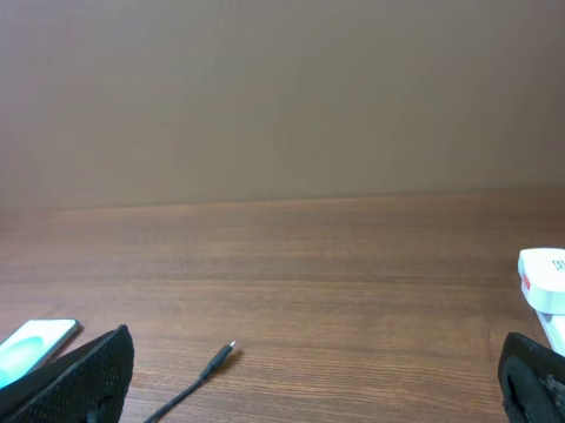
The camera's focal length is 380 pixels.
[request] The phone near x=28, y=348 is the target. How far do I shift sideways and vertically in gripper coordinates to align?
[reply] Left: 290 millimetres and down: 213 millimetres
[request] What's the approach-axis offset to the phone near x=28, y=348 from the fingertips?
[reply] 214 millimetres
